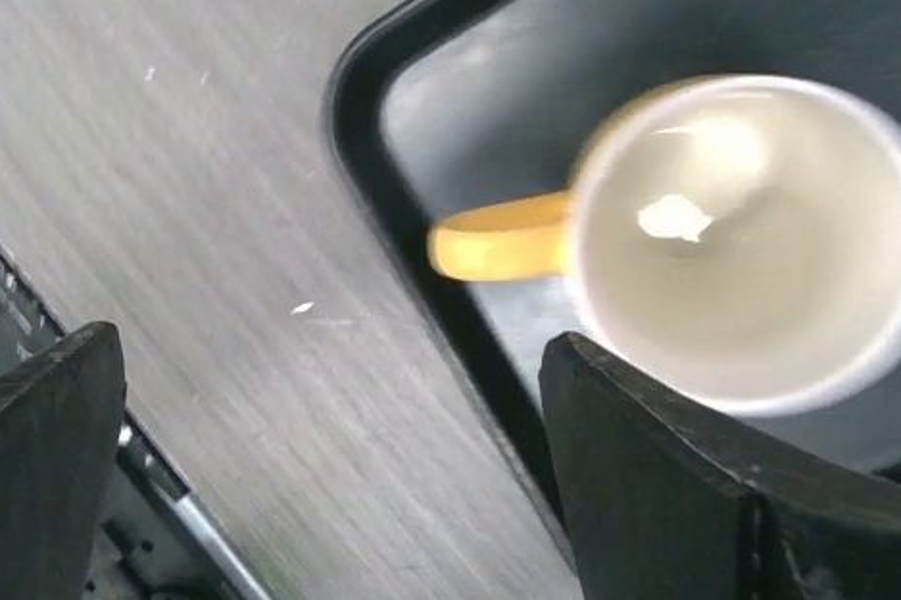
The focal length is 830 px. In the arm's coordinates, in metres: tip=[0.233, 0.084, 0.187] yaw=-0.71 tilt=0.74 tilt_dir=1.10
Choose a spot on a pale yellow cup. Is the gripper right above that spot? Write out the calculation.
Pale yellow cup: pixel (790, 320)
Where the gripper would land: (433, 226)
Gap right in the image ≈ 0.101 m
Gap up in the image ≈ -0.010 m
Image right, in the arm's axes = (cos(yaw), sin(yaw)) = (cos(-0.71), sin(-0.71)) = (0.758, -0.652)
Image up, in the arm's axes = (-sin(yaw), cos(yaw)) = (0.652, 0.758)
Move = gap right × image right + gap up × image up = 0.101 × (0.758, -0.652) + (-0.010) × (0.652, 0.758) = (0.070, -0.073) m
Goal = tip + move = (0.233, 0.084) + (0.070, -0.073) = (0.303, 0.011) m
Distance to move = √(0.070² + (-0.073)²) = 0.101 m
Lined up (within 0.02 m)? 0.101 ≥ 0.02, so no
